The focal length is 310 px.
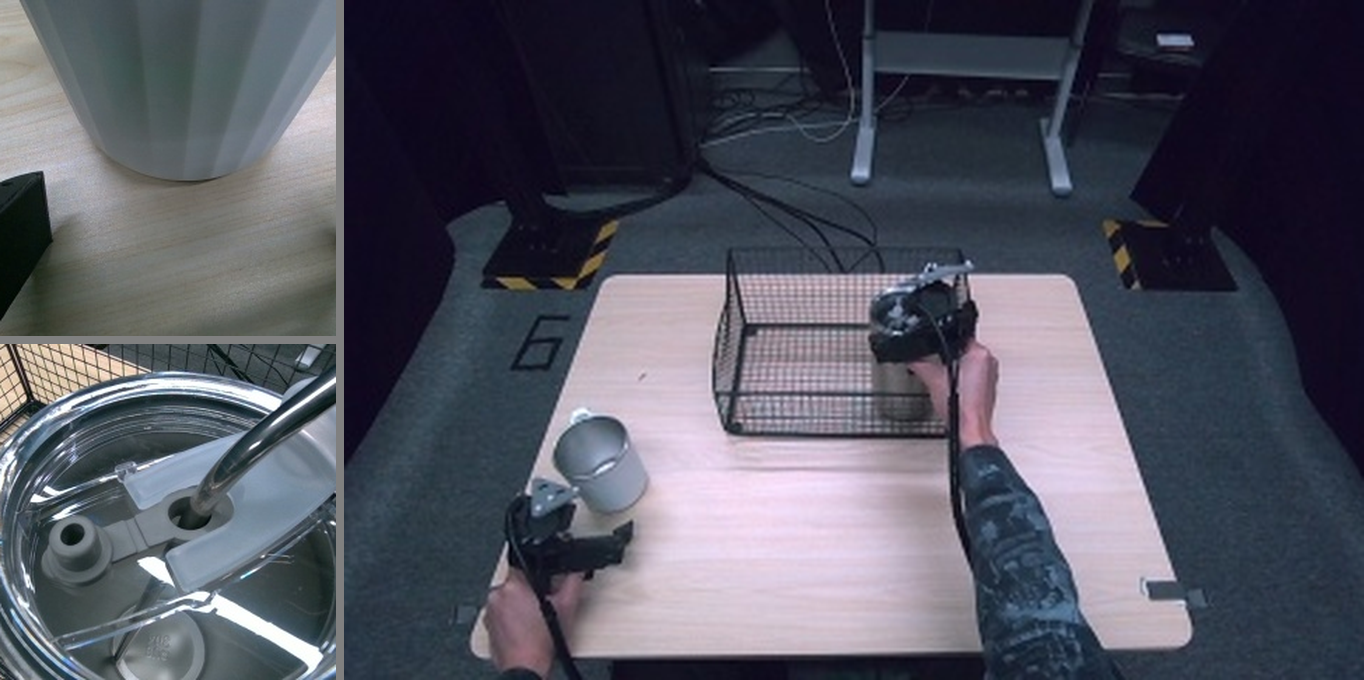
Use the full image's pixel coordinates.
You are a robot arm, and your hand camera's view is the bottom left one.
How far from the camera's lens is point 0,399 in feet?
1.056

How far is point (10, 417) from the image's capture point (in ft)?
0.994

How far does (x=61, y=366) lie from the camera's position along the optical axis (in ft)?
1.168

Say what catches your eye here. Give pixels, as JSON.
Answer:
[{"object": "lidded tumbler", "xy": [198, 554]}, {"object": "metal straw", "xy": [296, 407]}]

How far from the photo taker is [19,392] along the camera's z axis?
32.9cm
